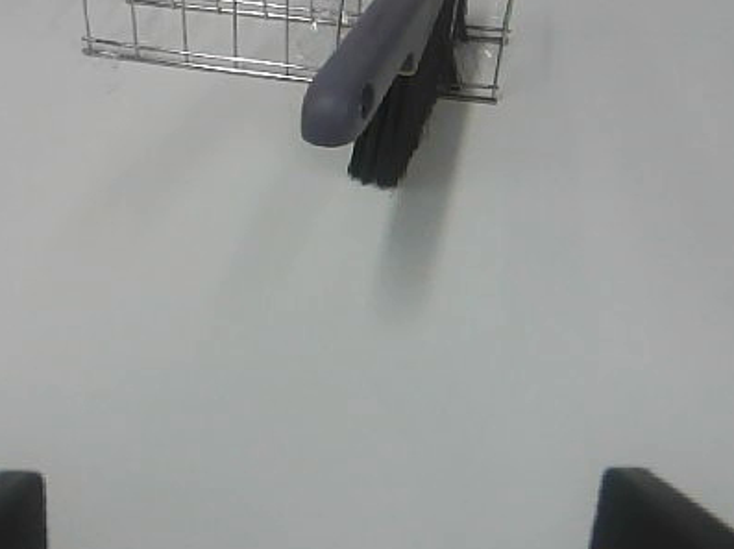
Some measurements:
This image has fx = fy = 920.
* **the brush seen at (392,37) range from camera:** 46 centimetres
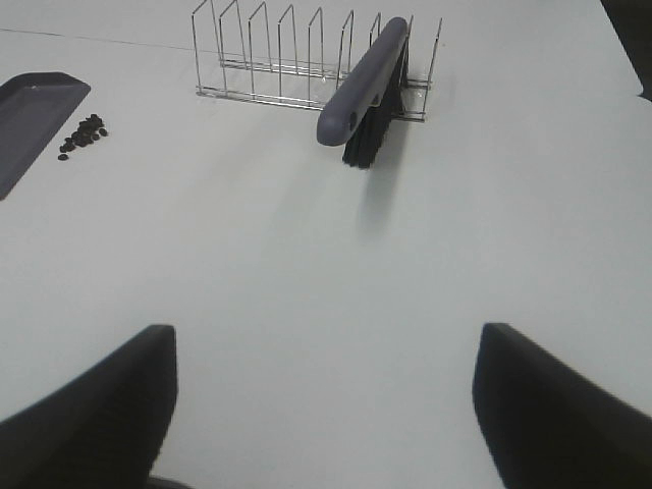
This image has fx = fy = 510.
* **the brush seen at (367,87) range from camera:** 45 centimetres
